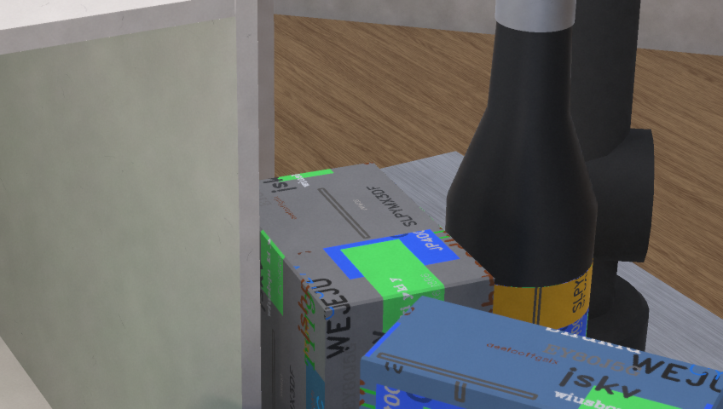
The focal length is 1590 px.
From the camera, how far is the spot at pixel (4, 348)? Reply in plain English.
Depth: 773mm.

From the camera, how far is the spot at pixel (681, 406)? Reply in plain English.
Depth: 408mm.

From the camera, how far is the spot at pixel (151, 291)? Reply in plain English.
Depth: 575mm.

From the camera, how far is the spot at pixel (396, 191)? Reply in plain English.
Depth: 564mm.

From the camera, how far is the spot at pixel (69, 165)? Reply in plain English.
Depth: 630mm.

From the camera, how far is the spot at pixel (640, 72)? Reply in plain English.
Depth: 3694mm.

